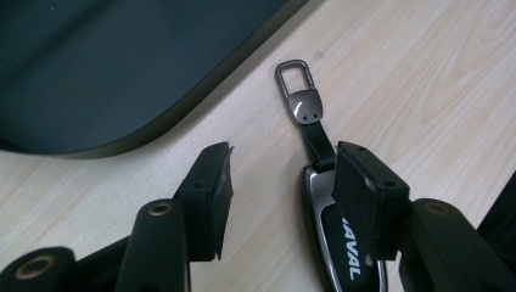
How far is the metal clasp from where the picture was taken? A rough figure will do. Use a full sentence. In this image, the depth of the metal clasp is roughly 16 cm.
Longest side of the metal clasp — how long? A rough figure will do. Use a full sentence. The physical length of the metal clasp comes to roughly 4 cm.
